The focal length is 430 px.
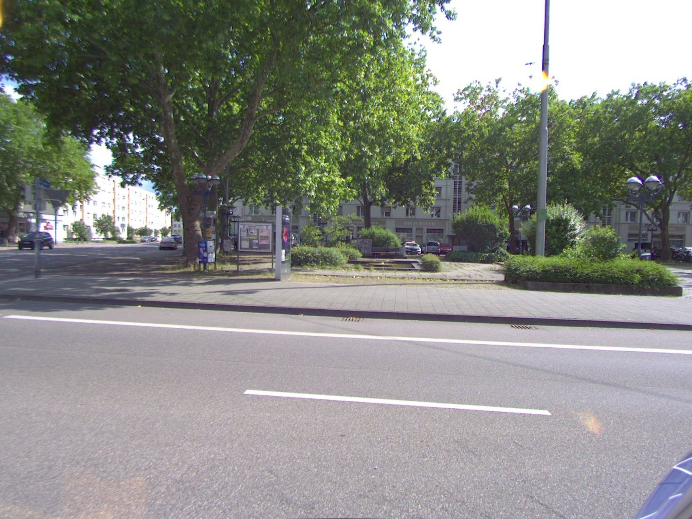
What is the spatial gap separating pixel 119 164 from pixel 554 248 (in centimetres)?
3312

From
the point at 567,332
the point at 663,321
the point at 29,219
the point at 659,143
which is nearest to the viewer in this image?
the point at 567,332

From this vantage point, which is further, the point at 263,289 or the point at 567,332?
the point at 263,289

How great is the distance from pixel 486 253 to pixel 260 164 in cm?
1586

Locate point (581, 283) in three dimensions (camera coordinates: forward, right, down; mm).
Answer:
(13482, 7341, 711)

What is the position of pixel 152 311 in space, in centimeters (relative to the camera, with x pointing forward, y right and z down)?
(924, -417, 108)

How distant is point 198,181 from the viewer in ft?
55.3

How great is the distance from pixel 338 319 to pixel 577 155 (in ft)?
117

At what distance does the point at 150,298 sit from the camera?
10336 millimetres

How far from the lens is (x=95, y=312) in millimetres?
8964

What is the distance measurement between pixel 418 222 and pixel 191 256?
50503 millimetres

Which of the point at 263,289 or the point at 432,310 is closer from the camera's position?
the point at 432,310

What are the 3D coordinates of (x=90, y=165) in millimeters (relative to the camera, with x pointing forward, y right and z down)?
(57132, -34282, -12132)

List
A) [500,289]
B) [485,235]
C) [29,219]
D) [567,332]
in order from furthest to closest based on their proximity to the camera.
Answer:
[29,219] > [485,235] > [500,289] > [567,332]

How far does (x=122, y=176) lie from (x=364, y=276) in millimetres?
30460

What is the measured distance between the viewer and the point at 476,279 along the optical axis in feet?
54.4

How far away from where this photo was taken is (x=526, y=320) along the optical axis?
9.10 metres

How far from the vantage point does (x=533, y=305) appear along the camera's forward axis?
10.3m

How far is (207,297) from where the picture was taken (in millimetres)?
10540

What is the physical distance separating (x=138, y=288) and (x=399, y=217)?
5669cm

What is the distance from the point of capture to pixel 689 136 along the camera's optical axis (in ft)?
139

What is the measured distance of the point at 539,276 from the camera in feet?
45.3
